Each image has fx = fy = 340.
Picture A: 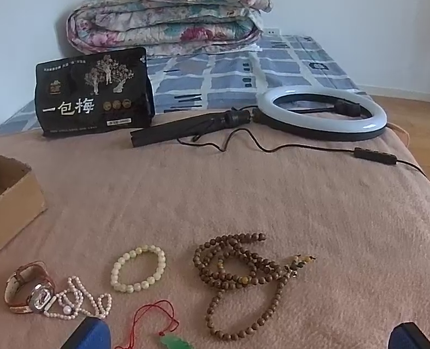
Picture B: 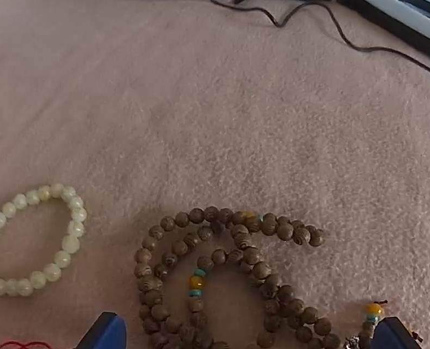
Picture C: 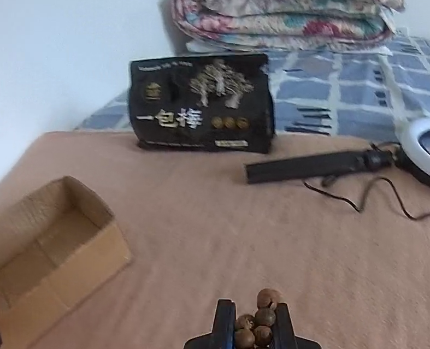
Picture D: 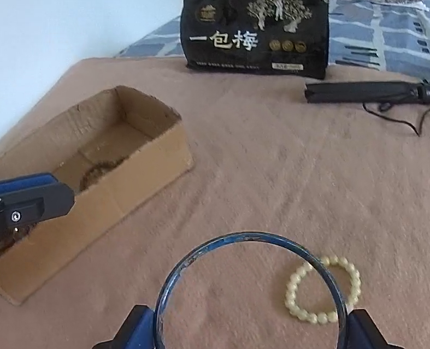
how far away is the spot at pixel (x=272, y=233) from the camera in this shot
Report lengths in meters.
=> 0.292
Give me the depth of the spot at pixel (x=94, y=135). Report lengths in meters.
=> 0.447
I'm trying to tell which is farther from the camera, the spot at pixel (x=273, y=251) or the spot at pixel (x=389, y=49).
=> spot at pixel (x=389, y=49)
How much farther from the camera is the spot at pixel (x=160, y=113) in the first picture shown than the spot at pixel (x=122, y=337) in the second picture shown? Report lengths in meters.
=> 0.611
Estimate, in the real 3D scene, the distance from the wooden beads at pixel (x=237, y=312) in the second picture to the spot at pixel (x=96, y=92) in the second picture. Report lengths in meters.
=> 0.166
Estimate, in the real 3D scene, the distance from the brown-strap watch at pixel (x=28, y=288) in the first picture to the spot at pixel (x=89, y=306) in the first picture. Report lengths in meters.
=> 0.086
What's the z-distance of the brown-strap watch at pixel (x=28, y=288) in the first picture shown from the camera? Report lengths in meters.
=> 0.313
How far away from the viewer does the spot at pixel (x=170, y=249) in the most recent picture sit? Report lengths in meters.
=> 0.296
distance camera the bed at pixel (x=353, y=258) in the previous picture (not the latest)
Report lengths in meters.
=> 0.325
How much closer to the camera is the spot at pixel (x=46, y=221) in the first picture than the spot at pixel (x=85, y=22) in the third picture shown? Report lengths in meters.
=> 0.381
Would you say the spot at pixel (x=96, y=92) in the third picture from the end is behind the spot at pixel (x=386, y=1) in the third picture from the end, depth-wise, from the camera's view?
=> no
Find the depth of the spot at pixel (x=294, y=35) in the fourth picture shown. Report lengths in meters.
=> 0.469
